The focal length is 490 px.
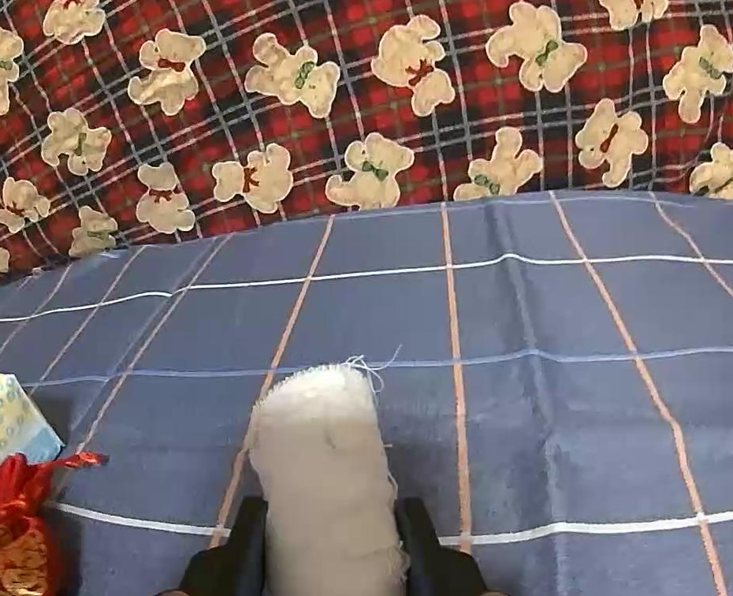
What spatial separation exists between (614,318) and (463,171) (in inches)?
7.66

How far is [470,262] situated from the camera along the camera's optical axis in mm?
296

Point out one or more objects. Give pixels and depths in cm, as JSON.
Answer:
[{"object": "red plaid bear-print cloth", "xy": [324, 41], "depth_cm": 33.0}, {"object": "white gauze roll", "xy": [332, 522], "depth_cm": 9.6}]

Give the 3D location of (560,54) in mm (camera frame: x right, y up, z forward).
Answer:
(147, 190, 314)

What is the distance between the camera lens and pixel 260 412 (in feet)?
0.42

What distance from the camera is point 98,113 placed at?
1.141ft

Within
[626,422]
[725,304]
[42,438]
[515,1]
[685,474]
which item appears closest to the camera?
[685,474]

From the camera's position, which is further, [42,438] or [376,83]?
[376,83]

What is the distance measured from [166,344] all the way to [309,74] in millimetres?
227

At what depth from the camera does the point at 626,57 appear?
11.97 inches

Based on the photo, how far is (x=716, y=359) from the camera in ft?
0.63

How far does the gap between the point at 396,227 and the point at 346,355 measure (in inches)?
5.96

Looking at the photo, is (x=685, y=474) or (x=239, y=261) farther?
(x=239, y=261)

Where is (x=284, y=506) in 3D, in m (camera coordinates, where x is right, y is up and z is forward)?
(-0.019, -0.047, 0.102)

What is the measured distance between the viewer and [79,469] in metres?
0.19

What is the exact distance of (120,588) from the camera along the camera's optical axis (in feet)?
0.45

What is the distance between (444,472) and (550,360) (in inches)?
3.10

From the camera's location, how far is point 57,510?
0.560ft
